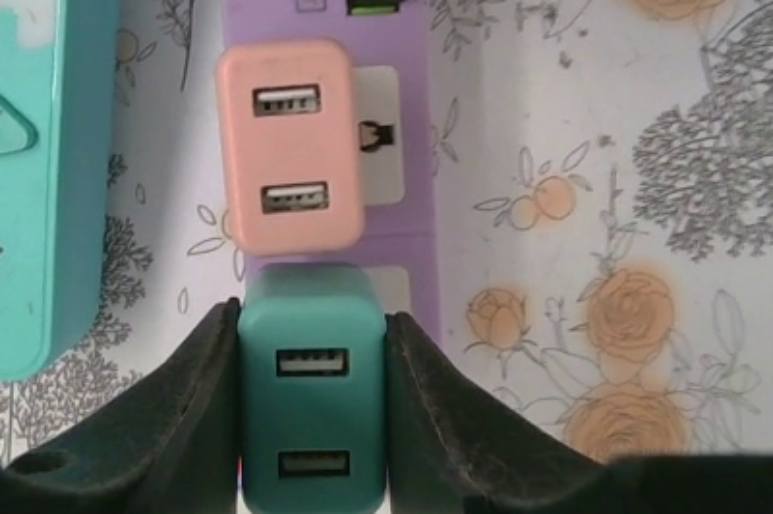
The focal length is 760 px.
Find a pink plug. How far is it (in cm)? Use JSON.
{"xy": [290, 145], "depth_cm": 14.1}
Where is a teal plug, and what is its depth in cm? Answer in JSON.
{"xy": [314, 416], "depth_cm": 12.8}
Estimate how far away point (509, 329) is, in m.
0.225
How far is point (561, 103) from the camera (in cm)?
21.7
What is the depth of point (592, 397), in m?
0.229
